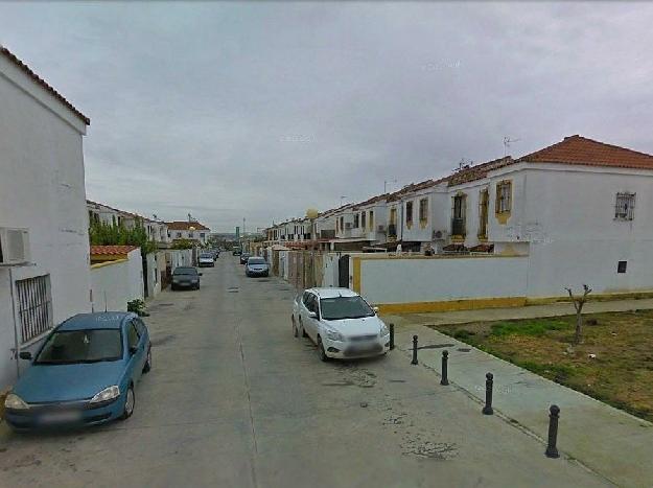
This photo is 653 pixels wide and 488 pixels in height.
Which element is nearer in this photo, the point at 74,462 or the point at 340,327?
the point at 74,462

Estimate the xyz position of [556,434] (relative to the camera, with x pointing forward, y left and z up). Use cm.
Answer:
(461, -287, -237)

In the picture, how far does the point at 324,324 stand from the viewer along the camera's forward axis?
843 cm

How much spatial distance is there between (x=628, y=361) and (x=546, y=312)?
5553 millimetres

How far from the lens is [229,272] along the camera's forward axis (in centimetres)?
3475

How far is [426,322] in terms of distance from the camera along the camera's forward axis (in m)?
12.1

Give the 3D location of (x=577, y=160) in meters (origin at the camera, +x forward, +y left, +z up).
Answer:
(15.55, -10.56, 3.52)

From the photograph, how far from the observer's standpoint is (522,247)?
1543 cm

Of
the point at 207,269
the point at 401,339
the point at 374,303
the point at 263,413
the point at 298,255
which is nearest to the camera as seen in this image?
the point at 263,413

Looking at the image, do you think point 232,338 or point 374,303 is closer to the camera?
point 232,338

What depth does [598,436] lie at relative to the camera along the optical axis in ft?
16.4

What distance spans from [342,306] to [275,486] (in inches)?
209

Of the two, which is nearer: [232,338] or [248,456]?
[248,456]

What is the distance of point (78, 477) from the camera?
13.8ft

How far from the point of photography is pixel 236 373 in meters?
7.64

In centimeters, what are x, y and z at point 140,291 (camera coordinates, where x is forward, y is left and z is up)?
(1666, 839, -212)

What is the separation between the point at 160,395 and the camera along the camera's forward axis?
6520 millimetres

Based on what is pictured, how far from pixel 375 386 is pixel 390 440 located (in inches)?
77.3

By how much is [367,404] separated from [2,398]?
5.70 metres

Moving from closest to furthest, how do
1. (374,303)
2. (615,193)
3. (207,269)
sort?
(374,303) → (615,193) → (207,269)

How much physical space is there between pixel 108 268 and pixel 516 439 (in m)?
11.8

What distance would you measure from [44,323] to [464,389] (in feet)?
26.7

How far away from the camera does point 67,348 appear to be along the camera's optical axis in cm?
591
